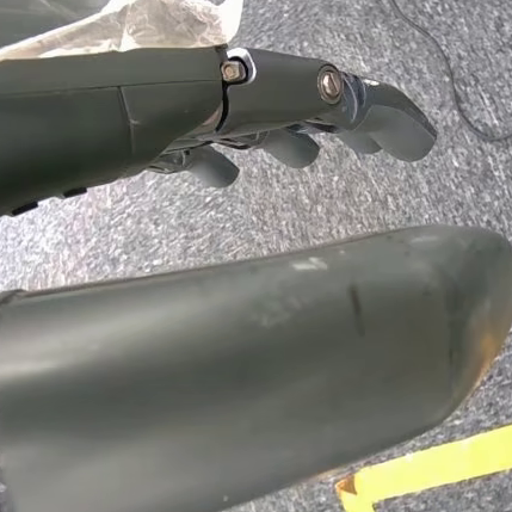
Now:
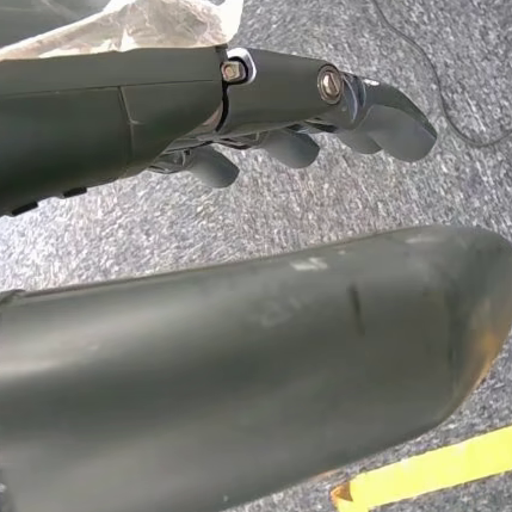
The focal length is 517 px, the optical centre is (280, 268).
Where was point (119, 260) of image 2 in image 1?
[128, 249]
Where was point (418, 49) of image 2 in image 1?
[431, 40]
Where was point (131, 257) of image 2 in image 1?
[140, 246]
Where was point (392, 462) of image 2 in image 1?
[396, 456]
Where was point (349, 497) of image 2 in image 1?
[353, 490]
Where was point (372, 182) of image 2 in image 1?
[383, 175]
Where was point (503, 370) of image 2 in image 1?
[510, 367]
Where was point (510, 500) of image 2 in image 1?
out of view
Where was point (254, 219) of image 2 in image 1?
[263, 210]
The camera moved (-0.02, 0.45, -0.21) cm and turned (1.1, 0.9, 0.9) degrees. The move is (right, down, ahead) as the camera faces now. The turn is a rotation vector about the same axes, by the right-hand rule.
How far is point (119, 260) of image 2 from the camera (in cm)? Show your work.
Same point in image 1: (128, 249)
Lens distortion: small
Without the rotation = (128, 249) rotated by (-1.1, -0.9, -0.9) degrees = (119, 261)
Parallax in y = 261 − 260 = 1 px, too small to triangulate
Estimated depth ≈ 118.9 cm
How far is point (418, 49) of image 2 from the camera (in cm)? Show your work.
Same point in image 1: (431, 40)
Lens distortion: small
Without the rotation = (431, 40) rotated by (-1.1, -0.9, -0.9) degrees = (418, 50)
Parallax in y = 50 − 49 = 1 px, too small to triangulate
Estimated depth ≈ 85.9 cm
